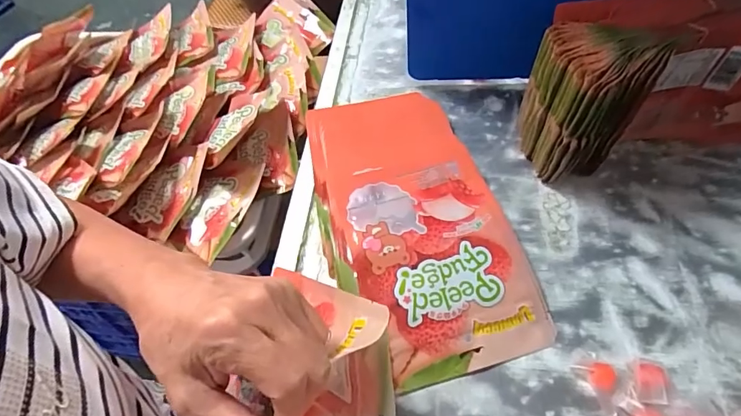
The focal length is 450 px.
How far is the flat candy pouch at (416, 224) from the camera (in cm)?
49.3
